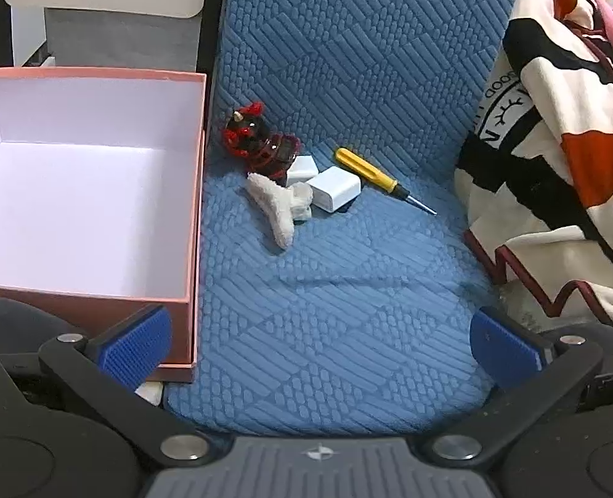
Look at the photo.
Q: How much farther than the spot at pixel [237, 418] is the spot at pixel [322, 65] from the camera?
(1) 9.5 centimetres
(2) 30.4 centimetres
(3) 17.0 centimetres
(4) 54.4 centimetres
A: (3)
Q: distance camera the blue seat cushion near [324, 309]
(1) 49.5 centimetres
(2) 122.8 centimetres
(3) 78.0 centimetres
(4) 193.4 centimetres
A: (1)
Q: What distance separates the spot at pixel [320, 159] from the camera?
(1) 43.8 centimetres
(2) 65.6 centimetres
A: (2)
Q: How far is the blue seat cushion near [324, 309] located from the spot at pixel [237, 418]?
(1) 15.6 centimetres
(2) 33.0 centimetres
A: (1)
Q: Ranking the spot at pixel [22, 256] and the spot at pixel [481, 37] by distance from the camera, which comes out farther?
(1) the spot at pixel [481, 37]
(2) the spot at pixel [22, 256]
A: (1)
Q: Give me the range from the camera to the spot at pixel [214, 422].
(1) 165.9 centimetres
(2) 80.1 centimetres
(3) 38.6 centimetres
A: (3)
Q: How much distance lies between the spot at pixel [481, 37] and the spot at pixel [322, 65], point to point?
(1) 13.8 centimetres
(2) 21.7 centimetres
A: (2)
Q: How far from the camera would you say the spot at pixel [541, 193] is?
(1) 49.9 centimetres
(2) 77.5 centimetres
A: (1)
